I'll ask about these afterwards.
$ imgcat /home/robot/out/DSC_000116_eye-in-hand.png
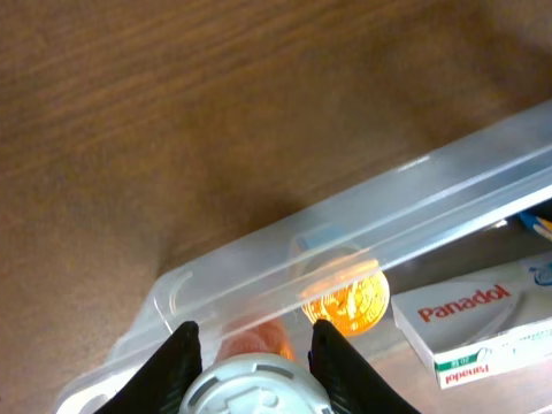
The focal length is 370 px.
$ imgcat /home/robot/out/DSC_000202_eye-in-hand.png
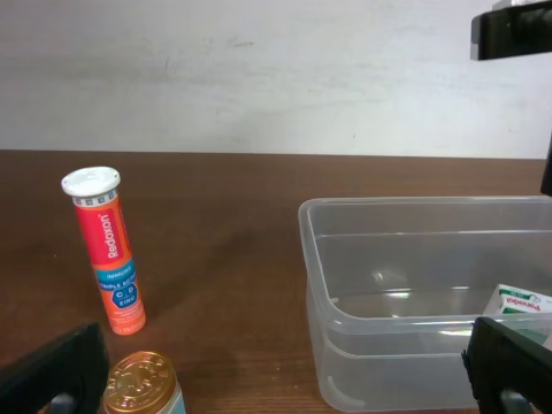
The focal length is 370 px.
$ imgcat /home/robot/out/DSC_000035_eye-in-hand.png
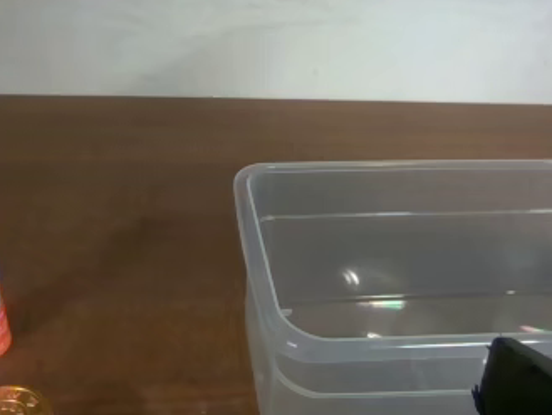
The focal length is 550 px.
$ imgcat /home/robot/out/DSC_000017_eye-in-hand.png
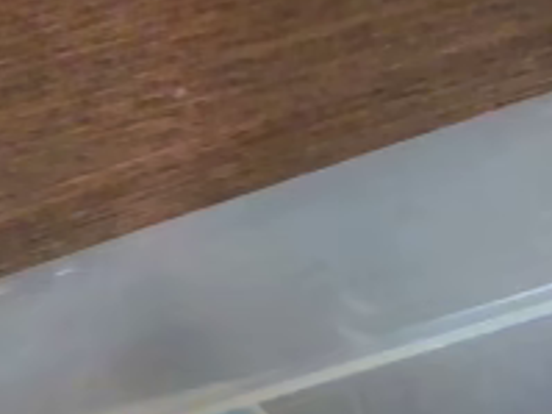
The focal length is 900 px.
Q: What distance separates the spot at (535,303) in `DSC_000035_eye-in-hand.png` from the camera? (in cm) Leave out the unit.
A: 38.0
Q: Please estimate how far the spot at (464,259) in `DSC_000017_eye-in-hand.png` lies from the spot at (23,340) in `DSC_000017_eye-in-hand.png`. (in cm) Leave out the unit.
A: 6.6
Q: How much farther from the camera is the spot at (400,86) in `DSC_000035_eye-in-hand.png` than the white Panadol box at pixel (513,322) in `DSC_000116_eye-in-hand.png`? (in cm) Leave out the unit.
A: 46.6
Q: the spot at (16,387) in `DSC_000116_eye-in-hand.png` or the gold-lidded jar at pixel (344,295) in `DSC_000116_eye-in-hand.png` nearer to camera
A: gold-lidded jar at pixel (344,295) in `DSC_000116_eye-in-hand.png`
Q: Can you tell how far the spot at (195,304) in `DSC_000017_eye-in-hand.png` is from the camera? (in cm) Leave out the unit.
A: 13.2
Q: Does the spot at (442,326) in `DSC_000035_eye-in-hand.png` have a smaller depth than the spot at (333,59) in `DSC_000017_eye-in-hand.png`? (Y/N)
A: N
